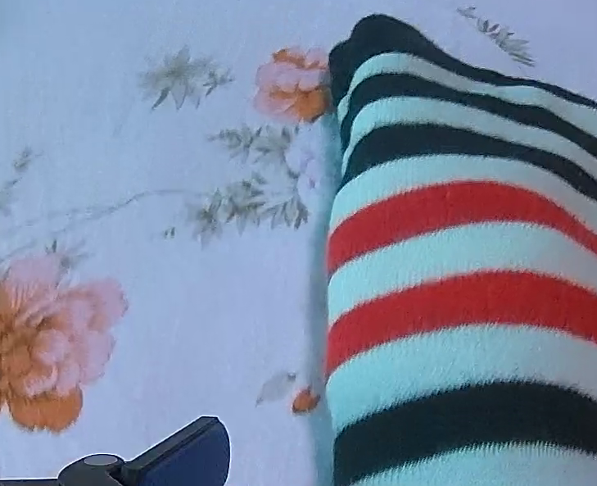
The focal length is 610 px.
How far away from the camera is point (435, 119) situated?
210mm

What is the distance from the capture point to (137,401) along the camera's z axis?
186mm

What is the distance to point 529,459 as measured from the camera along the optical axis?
124 millimetres

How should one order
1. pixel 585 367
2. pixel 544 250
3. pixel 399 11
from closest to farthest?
pixel 585 367, pixel 544 250, pixel 399 11

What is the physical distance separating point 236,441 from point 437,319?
7.3 centimetres

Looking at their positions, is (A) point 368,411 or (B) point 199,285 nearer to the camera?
(A) point 368,411

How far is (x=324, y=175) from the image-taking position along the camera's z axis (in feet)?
0.843

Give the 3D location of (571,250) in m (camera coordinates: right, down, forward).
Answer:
(0.080, 0.002, 0.169)

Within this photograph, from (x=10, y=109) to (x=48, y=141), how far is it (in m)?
0.036

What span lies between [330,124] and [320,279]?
88 millimetres

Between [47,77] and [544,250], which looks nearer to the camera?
[544,250]

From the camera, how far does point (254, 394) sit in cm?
19.0

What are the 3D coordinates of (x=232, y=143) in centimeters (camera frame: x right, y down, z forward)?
(-3.0, -4.3, 26.7)

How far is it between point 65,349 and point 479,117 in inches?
6.60

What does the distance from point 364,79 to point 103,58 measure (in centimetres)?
14.6

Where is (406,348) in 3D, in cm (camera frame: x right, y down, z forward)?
(2.7, 2.7, 15.1)

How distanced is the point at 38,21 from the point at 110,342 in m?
0.217

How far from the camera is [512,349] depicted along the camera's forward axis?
143 mm

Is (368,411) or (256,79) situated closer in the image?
(368,411)

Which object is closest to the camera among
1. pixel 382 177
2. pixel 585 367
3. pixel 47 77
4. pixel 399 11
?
pixel 585 367

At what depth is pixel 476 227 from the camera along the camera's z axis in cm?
17.0

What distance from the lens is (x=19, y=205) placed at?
236 millimetres

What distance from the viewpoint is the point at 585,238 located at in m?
0.179
